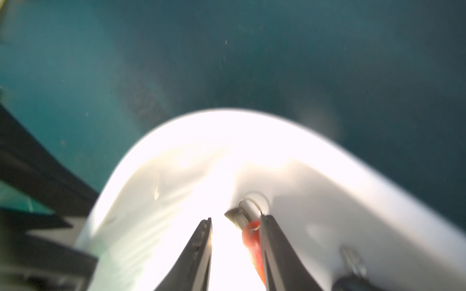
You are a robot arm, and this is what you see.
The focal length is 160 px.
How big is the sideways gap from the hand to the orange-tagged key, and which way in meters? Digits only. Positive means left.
-0.007
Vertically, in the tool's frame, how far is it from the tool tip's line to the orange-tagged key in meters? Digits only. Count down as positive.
0.007
